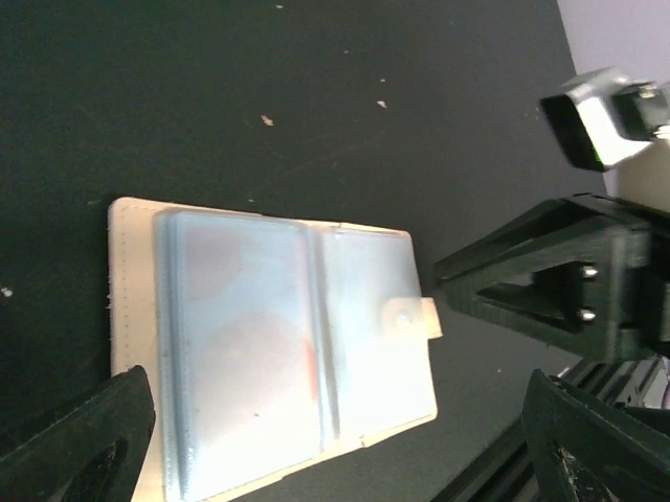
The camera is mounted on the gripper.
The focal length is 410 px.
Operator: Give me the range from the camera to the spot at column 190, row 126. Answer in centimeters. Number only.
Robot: 16.1
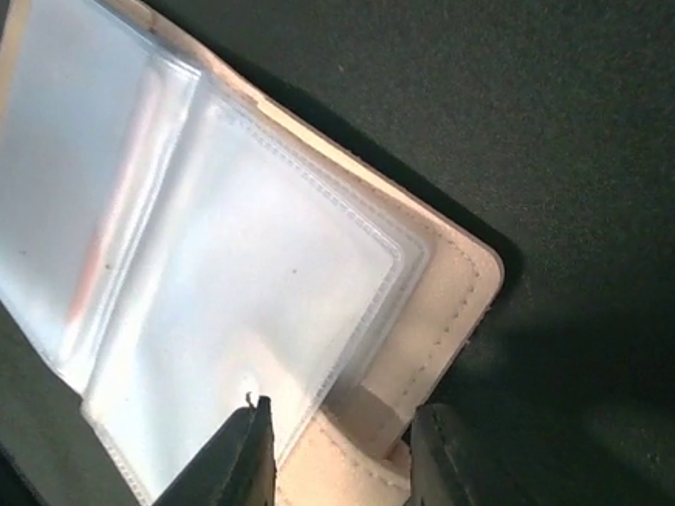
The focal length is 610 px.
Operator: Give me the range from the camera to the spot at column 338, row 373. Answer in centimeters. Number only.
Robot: 11.3
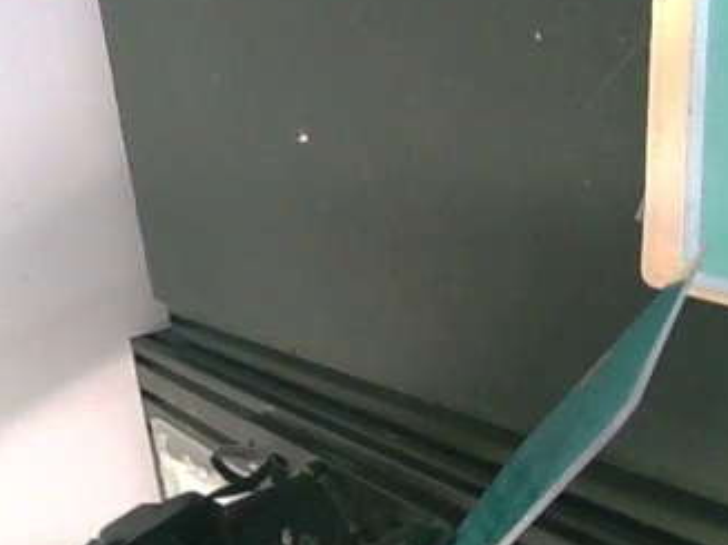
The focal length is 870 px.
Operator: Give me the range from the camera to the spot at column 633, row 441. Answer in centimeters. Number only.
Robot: 28.2
